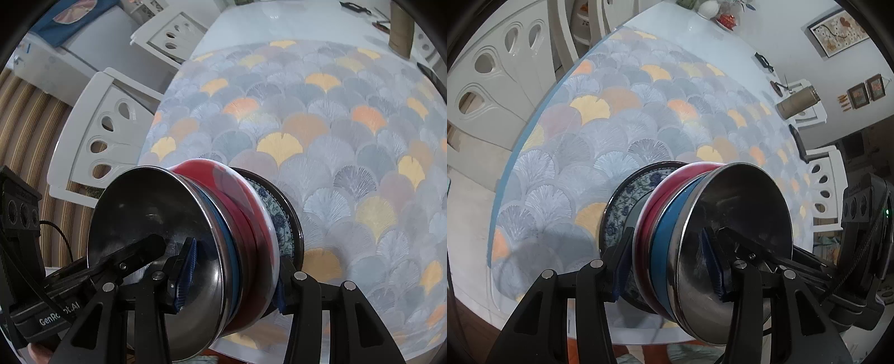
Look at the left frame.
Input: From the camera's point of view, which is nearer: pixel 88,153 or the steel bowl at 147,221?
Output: steel bowl at 147,221
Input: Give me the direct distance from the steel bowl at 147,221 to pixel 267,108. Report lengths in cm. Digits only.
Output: 20.9
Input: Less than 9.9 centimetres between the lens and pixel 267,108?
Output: no
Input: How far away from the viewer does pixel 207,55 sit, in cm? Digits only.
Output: 30.8
